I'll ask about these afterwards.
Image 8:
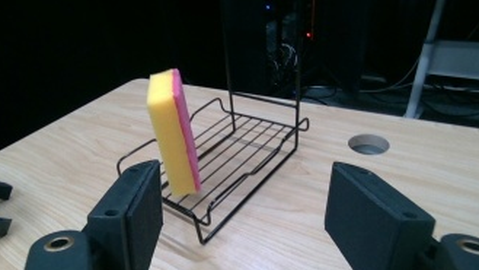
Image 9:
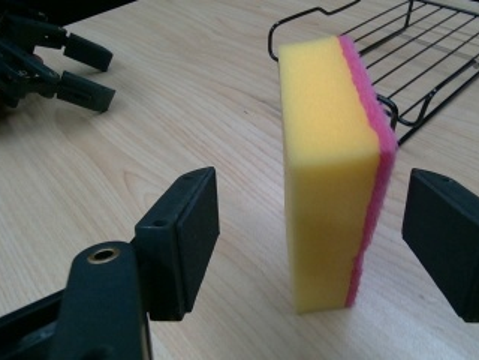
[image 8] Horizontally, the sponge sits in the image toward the left.
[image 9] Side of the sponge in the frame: right.
